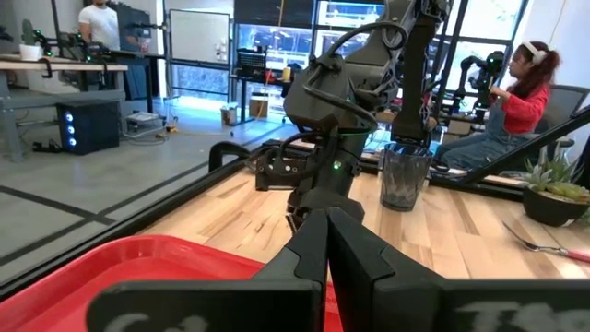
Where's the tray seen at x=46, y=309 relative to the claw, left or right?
left
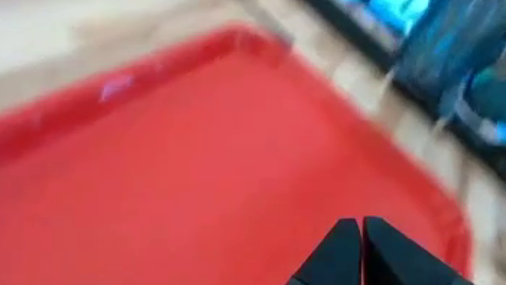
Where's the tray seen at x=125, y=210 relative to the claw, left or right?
left
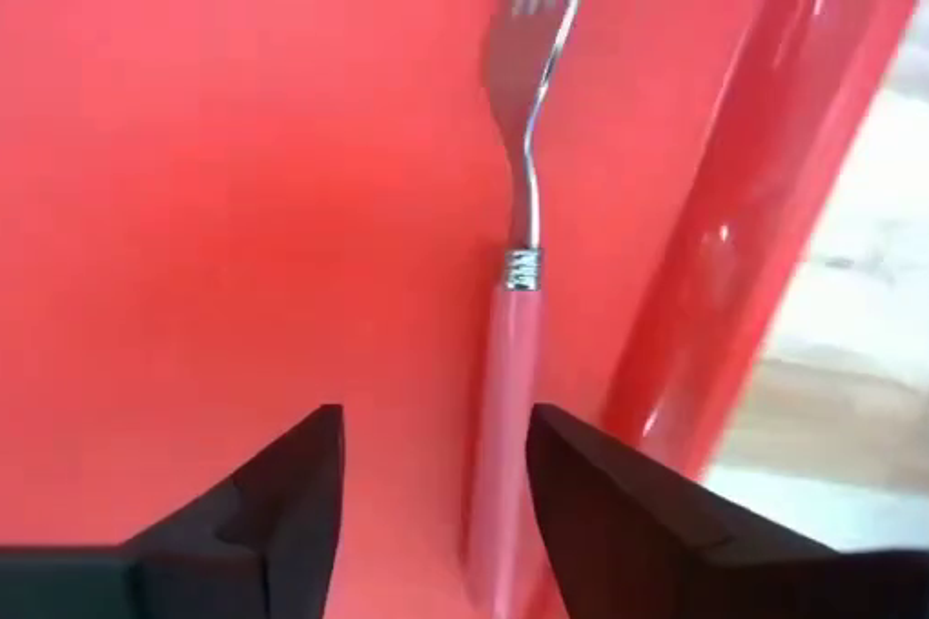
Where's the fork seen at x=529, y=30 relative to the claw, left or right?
right
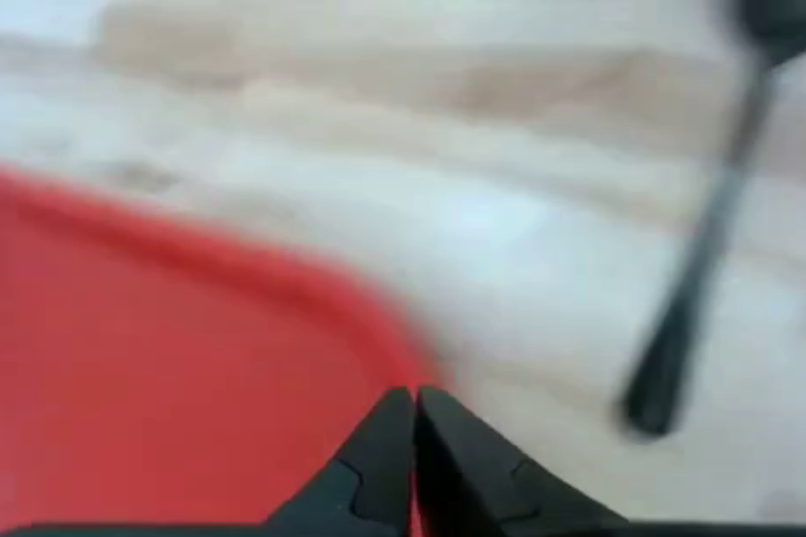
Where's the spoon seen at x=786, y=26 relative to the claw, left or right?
right
